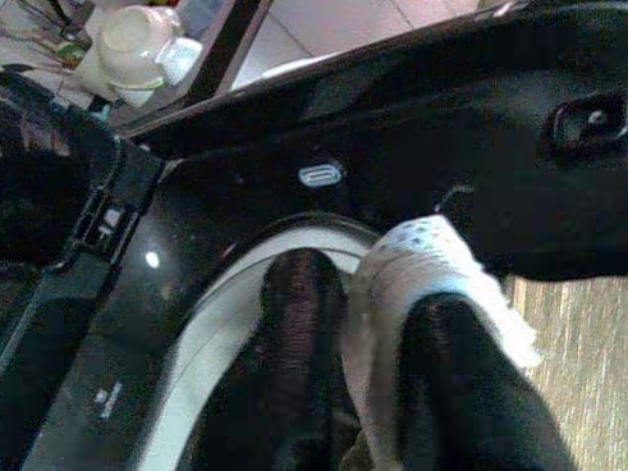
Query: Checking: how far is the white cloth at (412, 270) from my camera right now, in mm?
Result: 88 millimetres.
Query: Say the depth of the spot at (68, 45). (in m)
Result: 1.151 metres.
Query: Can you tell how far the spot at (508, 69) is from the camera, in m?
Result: 0.250 metres.
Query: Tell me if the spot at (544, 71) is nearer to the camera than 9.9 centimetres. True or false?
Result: False.
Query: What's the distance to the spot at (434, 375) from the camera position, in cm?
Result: 6.7 centimetres.
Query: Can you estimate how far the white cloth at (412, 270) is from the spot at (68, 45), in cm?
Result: 128.0 centimetres.
